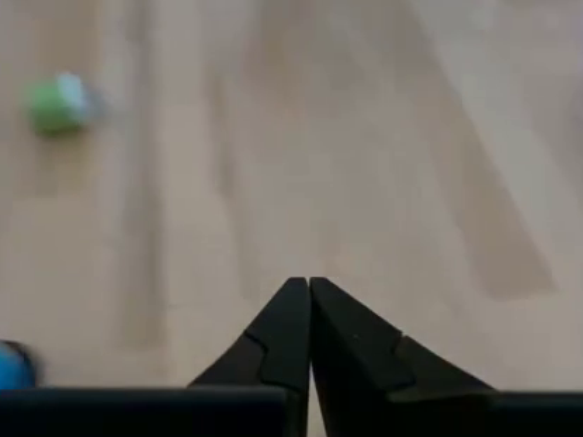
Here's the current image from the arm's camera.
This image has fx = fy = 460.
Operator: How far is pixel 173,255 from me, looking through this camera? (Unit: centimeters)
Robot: 26.7 cm
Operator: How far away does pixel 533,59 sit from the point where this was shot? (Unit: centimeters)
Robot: 42.0 cm
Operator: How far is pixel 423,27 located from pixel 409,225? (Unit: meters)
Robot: 0.218 m
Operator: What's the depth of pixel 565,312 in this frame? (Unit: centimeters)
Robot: 28.7 cm
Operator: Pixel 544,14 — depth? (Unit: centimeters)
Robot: 46.1 cm
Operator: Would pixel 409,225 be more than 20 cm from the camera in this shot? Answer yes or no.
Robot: yes
